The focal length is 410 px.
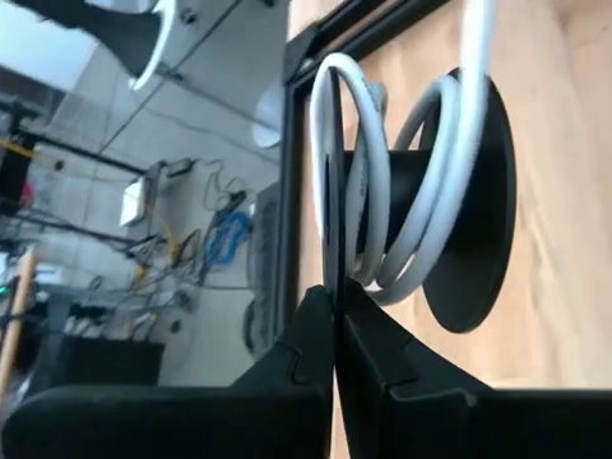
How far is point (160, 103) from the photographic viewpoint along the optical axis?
337.2cm

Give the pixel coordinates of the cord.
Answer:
[379,191]

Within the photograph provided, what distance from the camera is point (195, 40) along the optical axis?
3.114 metres

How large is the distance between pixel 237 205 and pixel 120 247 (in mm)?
1312

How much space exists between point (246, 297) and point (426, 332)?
154.7 centimetres

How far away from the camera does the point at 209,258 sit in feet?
7.032

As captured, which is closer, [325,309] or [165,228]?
[325,309]

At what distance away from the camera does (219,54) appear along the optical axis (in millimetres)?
2684

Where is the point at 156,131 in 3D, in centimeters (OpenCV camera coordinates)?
(-119.2, -77.6, 325.9)

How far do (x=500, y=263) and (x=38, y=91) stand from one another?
5.800 metres

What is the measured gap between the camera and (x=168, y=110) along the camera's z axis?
10.431 ft

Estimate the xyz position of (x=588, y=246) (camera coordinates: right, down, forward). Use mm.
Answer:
(167, 10, 246)

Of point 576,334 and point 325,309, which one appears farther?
point 576,334

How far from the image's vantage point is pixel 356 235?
108 millimetres

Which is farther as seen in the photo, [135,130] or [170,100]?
[135,130]

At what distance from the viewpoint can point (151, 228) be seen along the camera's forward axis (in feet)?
8.742

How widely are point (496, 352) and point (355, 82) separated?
0.230 metres

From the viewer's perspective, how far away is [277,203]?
46.7cm
